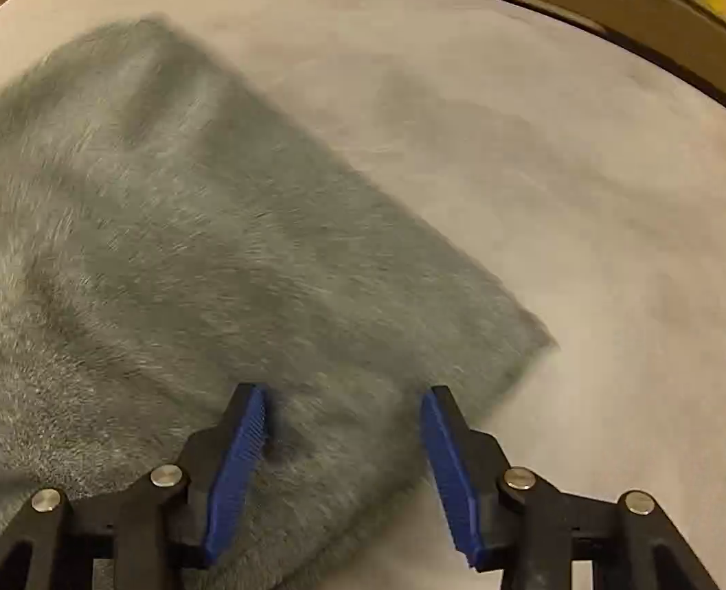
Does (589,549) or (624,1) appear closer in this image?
(589,549)

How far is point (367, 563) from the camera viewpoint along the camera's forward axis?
118 mm

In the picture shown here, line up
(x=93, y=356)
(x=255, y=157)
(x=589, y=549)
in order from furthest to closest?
1. (x=255, y=157)
2. (x=93, y=356)
3. (x=589, y=549)

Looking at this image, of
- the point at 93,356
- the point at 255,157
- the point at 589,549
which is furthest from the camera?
the point at 255,157

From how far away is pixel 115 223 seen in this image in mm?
146

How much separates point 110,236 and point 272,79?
0.400 feet

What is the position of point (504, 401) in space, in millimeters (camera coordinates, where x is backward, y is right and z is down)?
(-142, 50, 38)

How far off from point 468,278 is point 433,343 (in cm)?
3.2

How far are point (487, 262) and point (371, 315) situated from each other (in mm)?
54

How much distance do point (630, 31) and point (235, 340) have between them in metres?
1.34

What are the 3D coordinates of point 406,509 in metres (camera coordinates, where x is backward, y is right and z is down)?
(-0.127, 0.015, 0.070)

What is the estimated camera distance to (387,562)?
11.9 centimetres

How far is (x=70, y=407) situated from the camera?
0.11 m

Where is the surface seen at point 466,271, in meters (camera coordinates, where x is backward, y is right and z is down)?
(-0.161, 0.040, -0.009)

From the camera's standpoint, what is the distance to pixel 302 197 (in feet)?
0.54

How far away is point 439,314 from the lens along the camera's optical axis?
0.15 meters

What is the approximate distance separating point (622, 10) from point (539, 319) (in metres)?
1.23

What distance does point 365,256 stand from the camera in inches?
6.17

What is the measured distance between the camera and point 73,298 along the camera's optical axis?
127mm

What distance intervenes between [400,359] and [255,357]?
0.155 feet

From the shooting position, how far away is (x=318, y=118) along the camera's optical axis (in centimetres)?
19.1
